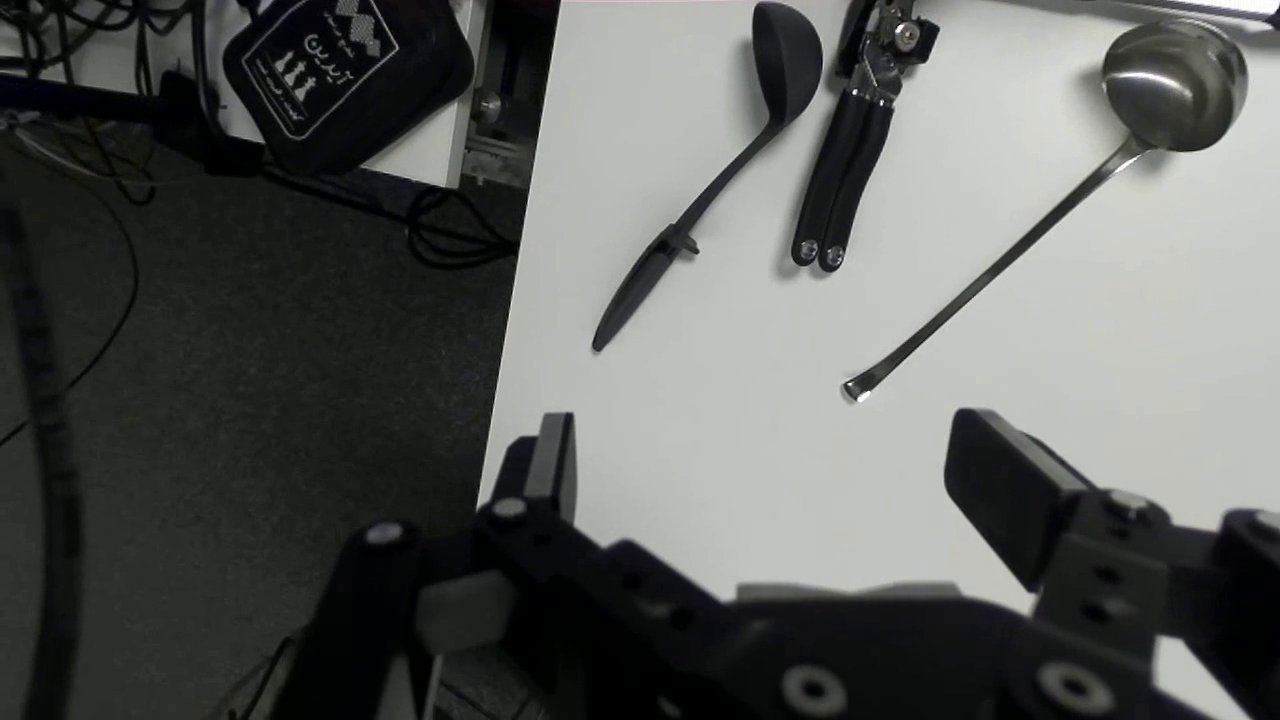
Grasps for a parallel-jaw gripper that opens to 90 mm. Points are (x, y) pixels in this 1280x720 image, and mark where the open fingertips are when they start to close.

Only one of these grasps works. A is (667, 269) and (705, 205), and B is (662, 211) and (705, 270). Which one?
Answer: B

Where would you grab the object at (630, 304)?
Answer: [[661, 220], [705, 262]]

